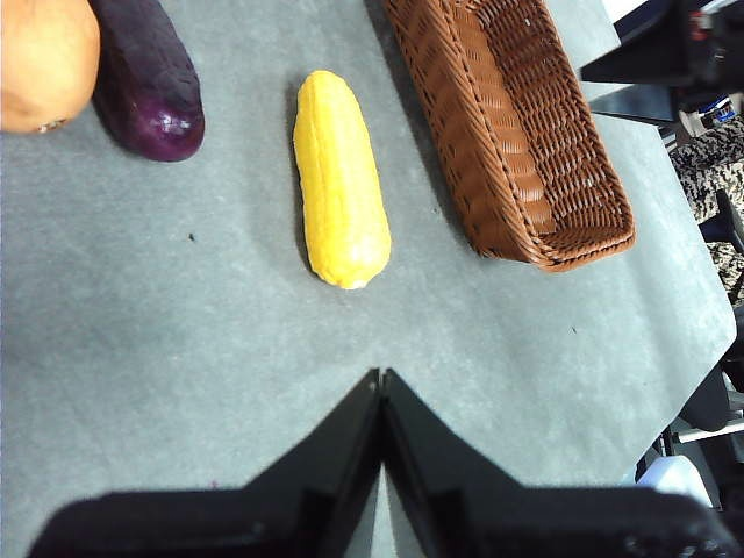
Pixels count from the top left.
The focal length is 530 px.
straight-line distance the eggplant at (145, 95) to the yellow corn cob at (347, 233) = 10.9 cm
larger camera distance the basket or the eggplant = The basket
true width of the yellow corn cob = 4.3 cm
